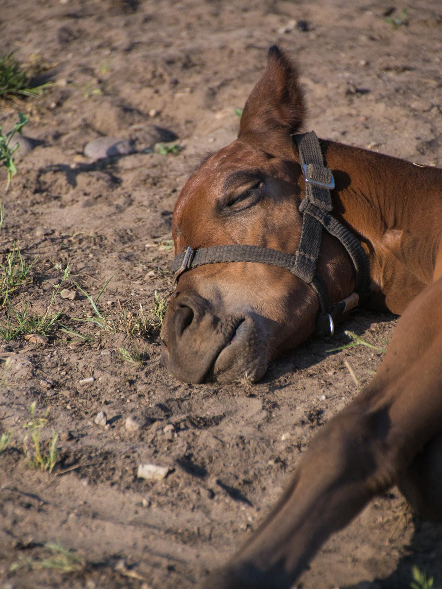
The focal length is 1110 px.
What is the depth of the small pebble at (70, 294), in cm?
735.2
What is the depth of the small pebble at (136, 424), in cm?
498.4
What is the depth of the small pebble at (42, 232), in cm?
900.0
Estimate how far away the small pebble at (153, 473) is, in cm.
440.6
